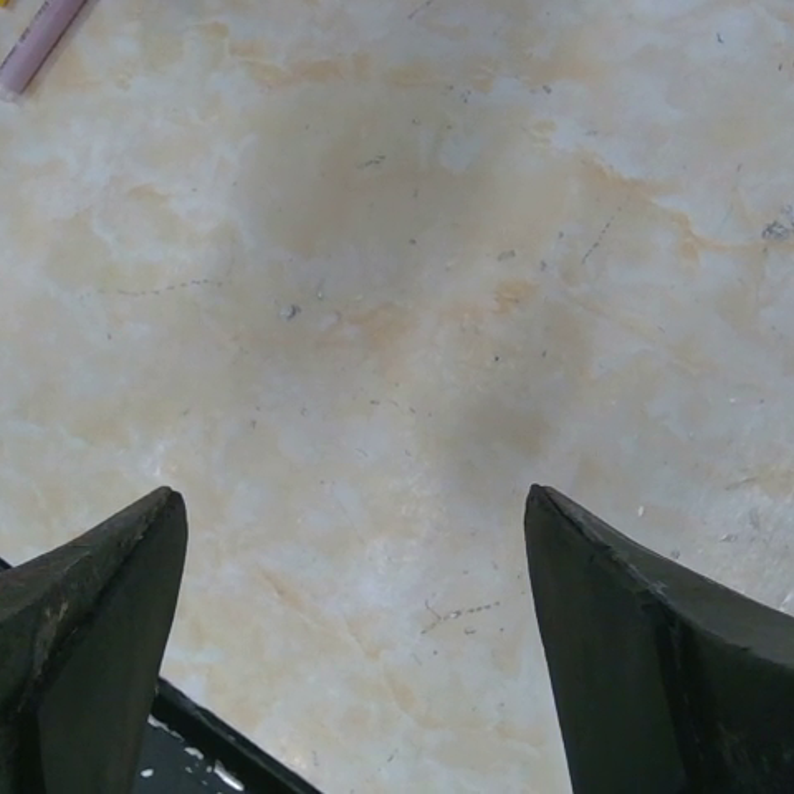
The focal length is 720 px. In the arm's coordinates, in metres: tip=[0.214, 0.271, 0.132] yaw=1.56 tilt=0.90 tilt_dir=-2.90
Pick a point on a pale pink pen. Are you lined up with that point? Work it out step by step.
Pale pink pen: at (35, 42)
Where the gripper would land if lowered vertically: (456, 457)
Gap right in the image: about -0.182 m
Gap up in the image: about 0.174 m
Image right, in the arm's axes = (cos(yaw), sin(yaw)) = (cos(1.56), sin(1.56)) = (0.011, 1.000)
Image up, in the arm's axes = (-sin(yaw), cos(yaw)) = (-1.000, 0.011)
Move = gap right * image right + gap up * image up = -0.182 * (0.011, 1.000) + 0.174 * (-1.000, 0.011) = (-0.176, -0.180) m
Target = tip + move = (0.214, 0.271) + (-0.176, -0.180) = (0.038, 0.091) m
Distance to move = sqrt((-0.176)^2 + (-0.180)^2) = 0.252 m
Lined up (within 0.02 m)? 0.252 >= 0.02, so no
